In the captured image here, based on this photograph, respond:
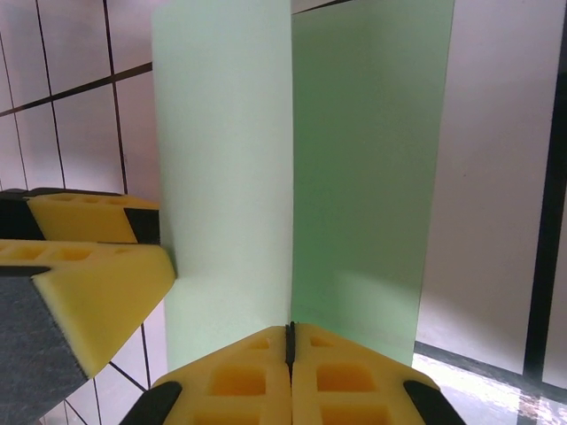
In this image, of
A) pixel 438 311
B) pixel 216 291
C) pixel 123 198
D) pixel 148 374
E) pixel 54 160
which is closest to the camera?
pixel 438 311

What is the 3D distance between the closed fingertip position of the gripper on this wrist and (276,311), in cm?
1.6

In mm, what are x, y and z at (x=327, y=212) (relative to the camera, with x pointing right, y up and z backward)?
(15, 1, -117)

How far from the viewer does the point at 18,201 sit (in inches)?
5.70

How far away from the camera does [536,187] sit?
7.9 cm

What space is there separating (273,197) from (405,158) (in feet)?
0.13

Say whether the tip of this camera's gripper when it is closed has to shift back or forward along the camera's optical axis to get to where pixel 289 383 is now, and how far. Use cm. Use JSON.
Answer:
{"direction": "back", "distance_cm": 3.0}

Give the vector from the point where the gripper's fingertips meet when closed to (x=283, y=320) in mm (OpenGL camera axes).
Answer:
(-2, 2, -15)

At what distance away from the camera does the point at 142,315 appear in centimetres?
11.4

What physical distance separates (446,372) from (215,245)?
7.9cm

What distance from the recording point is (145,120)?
0.18 metres

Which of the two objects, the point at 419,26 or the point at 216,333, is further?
the point at 216,333

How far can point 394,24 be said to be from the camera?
0.09 meters

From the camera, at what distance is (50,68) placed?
0.811 ft

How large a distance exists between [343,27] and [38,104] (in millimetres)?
276

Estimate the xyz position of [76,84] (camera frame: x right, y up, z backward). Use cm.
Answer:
(-13.3, 8.5, -22.4)

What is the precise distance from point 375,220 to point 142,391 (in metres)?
0.22

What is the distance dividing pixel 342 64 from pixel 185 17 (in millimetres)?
51

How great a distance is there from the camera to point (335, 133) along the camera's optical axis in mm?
110

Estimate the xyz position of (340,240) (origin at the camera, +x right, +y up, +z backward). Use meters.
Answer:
(0.019, -0.008, -0.115)

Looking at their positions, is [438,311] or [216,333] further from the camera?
[216,333]

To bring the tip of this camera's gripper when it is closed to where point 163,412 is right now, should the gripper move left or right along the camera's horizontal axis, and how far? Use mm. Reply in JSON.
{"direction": "left", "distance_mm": 21}

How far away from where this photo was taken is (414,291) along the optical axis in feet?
0.34

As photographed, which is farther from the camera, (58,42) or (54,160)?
(54,160)

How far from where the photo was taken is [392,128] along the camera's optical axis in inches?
3.87

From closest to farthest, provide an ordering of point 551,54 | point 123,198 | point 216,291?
1. point 551,54
2. point 216,291
3. point 123,198
